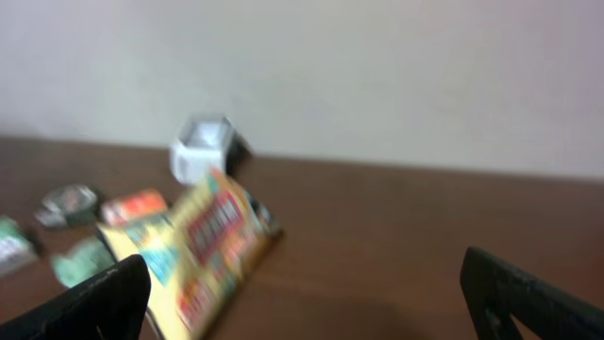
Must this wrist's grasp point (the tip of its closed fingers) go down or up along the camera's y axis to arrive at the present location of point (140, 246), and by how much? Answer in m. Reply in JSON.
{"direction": "down", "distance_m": 0.028}

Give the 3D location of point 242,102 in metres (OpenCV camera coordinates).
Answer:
(-0.114, -0.132, 0.613)

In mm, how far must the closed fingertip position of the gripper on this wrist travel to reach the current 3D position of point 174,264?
186

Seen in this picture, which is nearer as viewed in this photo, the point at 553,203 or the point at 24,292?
the point at 24,292

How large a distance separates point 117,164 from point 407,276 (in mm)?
554

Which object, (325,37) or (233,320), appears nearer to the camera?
(233,320)

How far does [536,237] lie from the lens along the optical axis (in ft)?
1.356

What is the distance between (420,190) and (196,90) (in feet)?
1.530

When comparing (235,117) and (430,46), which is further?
(235,117)

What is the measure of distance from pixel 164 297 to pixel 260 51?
1.503ft

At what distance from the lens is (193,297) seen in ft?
0.826

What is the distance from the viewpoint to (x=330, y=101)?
1.936ft

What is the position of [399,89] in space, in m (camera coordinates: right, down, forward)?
(0.186, -0.147, 0.565)

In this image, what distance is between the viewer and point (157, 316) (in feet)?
0.776

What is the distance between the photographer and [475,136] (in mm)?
584

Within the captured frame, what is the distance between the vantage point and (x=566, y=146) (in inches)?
22.48

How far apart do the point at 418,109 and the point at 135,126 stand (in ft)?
1.940

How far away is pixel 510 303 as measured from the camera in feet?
0.243

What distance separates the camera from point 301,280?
34.1 centimetres

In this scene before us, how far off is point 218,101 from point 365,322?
0.488 meters

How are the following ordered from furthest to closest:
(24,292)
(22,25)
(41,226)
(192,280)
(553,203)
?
(22,25) → (553,203) → (41,226) → (24,292) → (192,280)

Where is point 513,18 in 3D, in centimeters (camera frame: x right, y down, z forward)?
(35.2, -24.6, 49.6)

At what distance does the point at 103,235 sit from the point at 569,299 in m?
0.292

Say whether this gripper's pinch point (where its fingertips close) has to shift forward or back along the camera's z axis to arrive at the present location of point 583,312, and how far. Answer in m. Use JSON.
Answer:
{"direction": "back", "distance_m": 0.036}

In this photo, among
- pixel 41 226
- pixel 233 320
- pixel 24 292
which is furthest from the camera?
pixel 41 226

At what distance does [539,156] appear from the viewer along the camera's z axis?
58.5 cm

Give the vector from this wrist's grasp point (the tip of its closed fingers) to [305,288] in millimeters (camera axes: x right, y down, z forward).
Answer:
(7, 94, 235)
